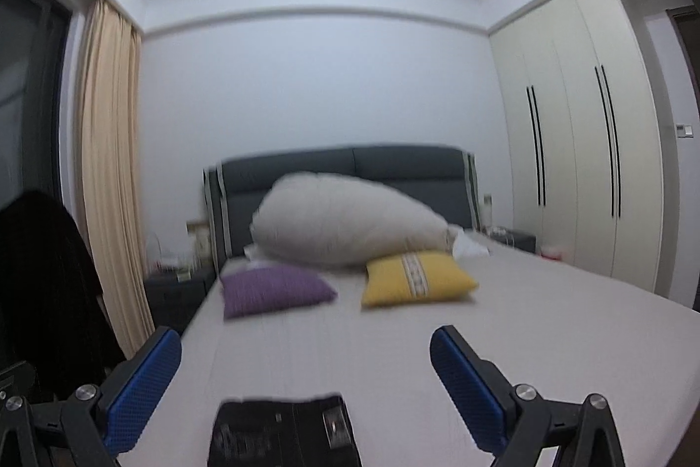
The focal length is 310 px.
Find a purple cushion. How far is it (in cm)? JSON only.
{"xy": [275, 292], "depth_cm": 113.6}
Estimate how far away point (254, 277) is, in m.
1.22
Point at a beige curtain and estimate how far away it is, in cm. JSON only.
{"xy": [106, 193], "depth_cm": 178.2}
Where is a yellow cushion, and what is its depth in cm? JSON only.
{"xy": [417, 280], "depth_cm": 101.1}
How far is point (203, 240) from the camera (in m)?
2.30
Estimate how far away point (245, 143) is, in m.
2.25
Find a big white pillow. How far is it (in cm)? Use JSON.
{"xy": [348, 228], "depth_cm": 144.9}
